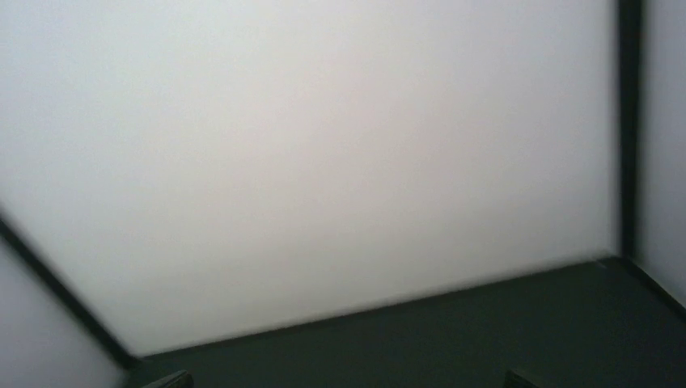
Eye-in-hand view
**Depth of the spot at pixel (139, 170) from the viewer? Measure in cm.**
65.4cm

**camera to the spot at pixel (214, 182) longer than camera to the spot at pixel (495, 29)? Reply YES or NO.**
YES

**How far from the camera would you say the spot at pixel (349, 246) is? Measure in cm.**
70.4cm

